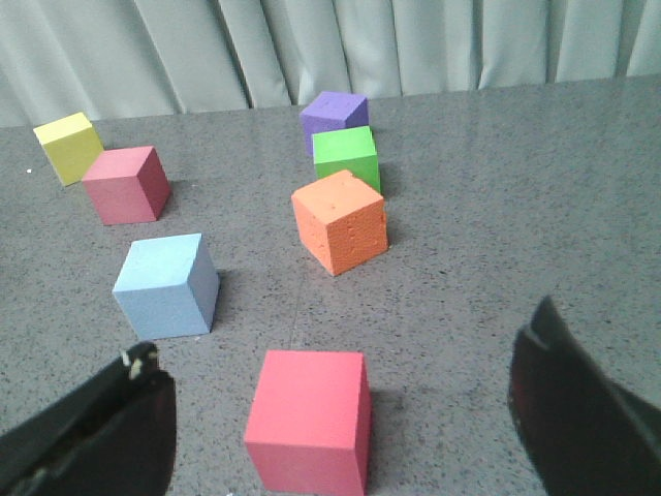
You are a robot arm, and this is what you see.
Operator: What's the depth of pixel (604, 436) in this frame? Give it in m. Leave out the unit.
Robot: 0.079
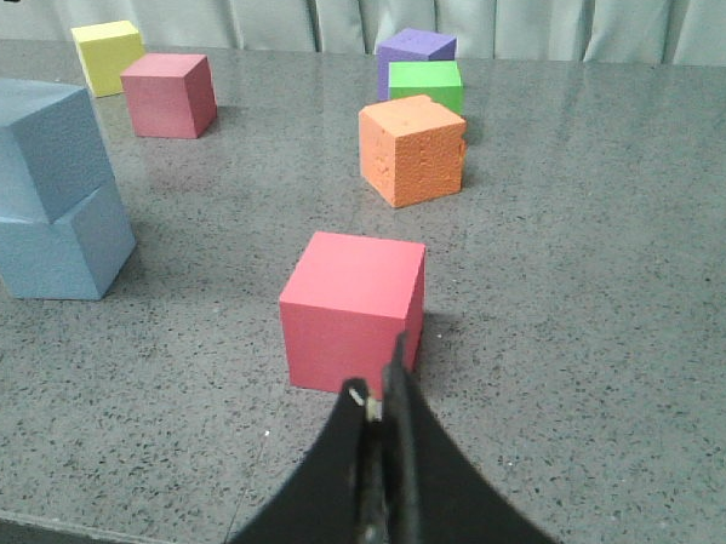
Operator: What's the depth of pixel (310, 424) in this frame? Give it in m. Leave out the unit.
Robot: 0.299
